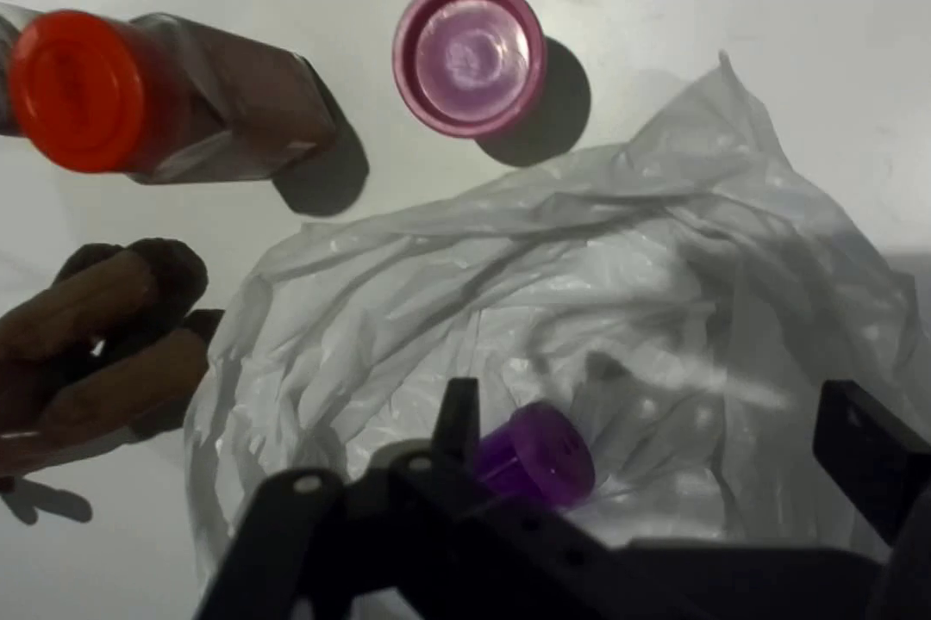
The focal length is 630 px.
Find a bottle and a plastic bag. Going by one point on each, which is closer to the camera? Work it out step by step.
Bottle: at (159, 100), depth ≈ 17.8 cm
Plastic bag: at (649, 285), depth ≈ 26.0 cm
Depths: 17.8 < 26.0
Closer: bottle
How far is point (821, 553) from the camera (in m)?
0.095
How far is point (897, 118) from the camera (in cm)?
23.3
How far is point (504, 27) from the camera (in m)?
0.202
